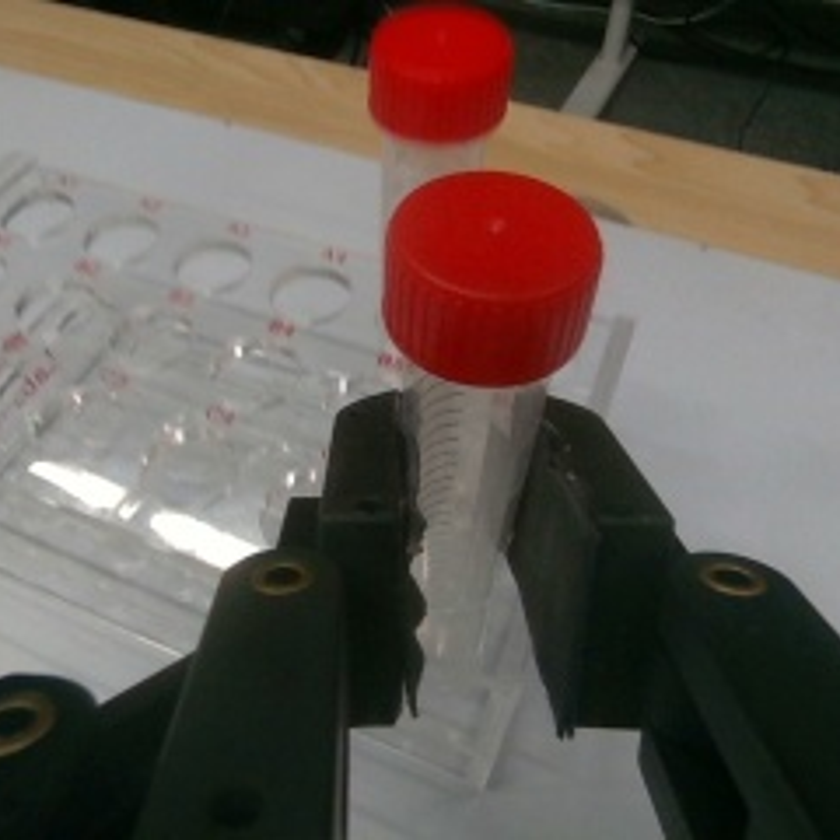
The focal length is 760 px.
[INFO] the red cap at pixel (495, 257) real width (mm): 16
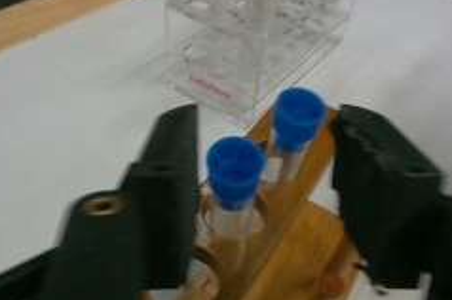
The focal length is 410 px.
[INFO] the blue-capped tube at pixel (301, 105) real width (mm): 13
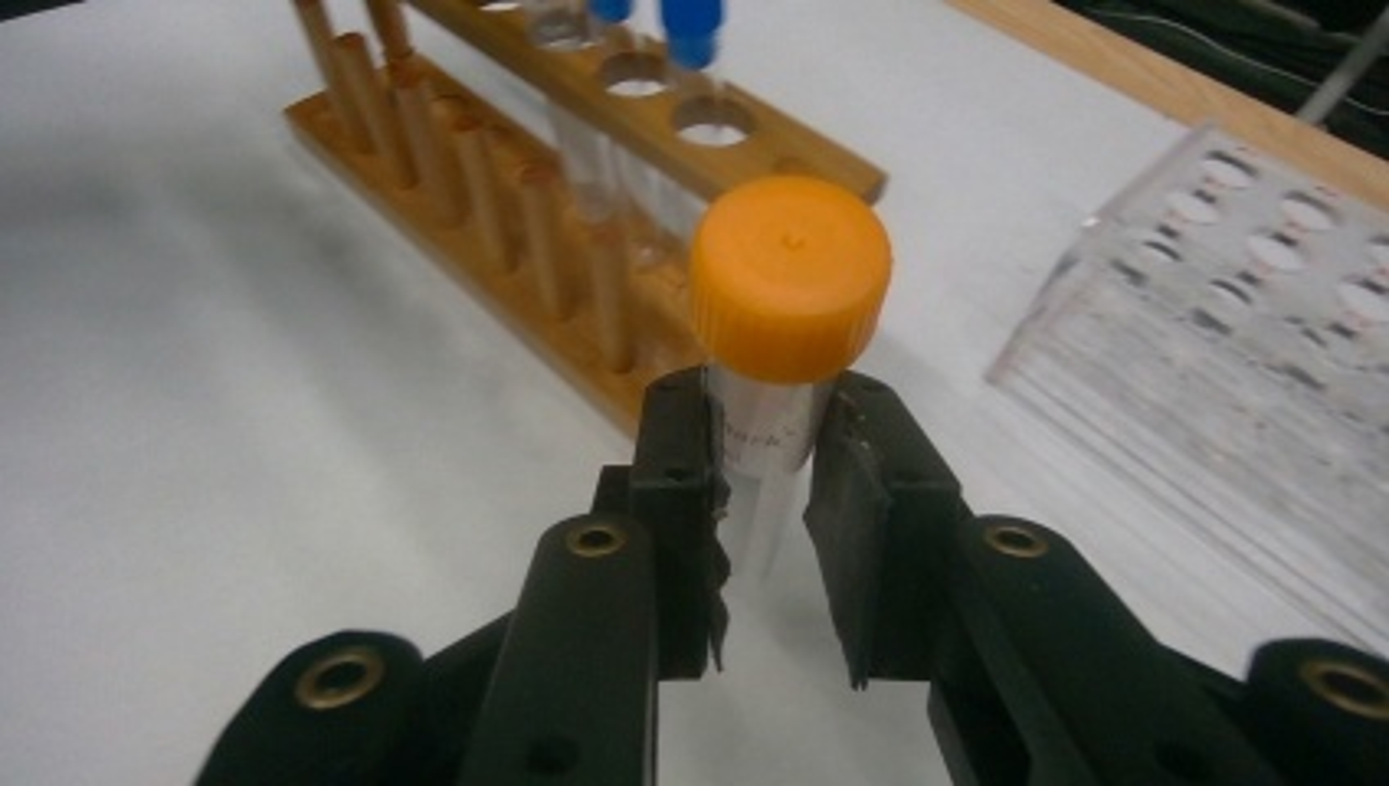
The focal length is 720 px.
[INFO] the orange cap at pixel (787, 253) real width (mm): 16
